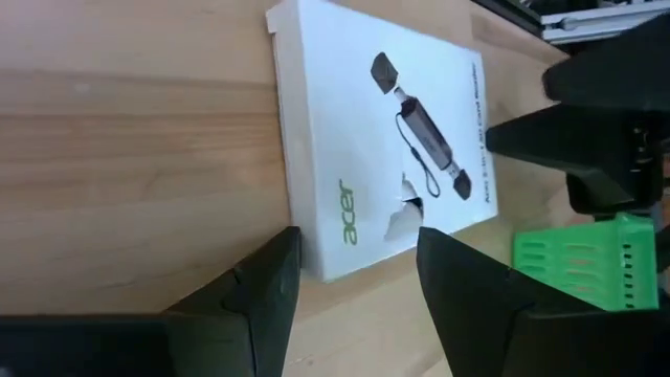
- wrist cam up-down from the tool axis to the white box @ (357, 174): Up 22 mm.
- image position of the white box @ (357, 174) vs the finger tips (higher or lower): Higher.
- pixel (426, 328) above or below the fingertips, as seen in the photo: Below.
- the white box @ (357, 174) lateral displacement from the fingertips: Left 3 mm.
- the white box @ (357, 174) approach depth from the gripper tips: 8 mm.
